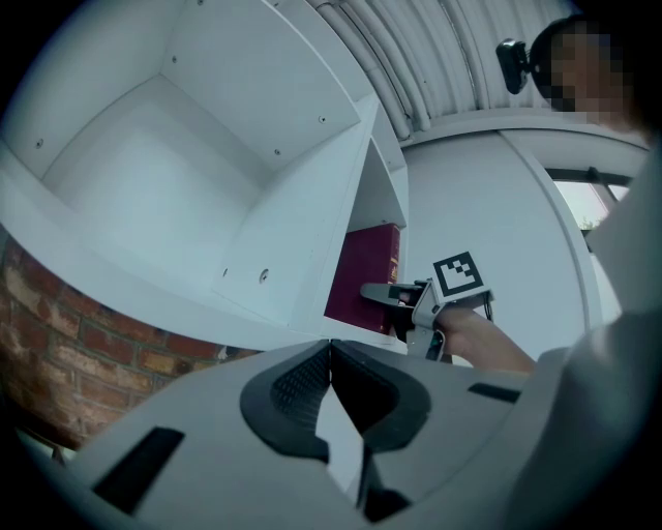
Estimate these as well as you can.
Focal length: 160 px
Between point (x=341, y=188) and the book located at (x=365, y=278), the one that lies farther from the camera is the book located at (x=365, y=278).
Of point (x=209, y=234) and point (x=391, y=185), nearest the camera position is point (x=209, y=234).
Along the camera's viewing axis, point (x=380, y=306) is 10.0 inches out.
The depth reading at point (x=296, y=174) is 9.2 inches.
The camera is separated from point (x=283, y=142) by 10.3 inches.
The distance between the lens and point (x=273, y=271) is 5.2 inches.
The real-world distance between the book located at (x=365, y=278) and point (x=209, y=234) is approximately 11.9 inches.
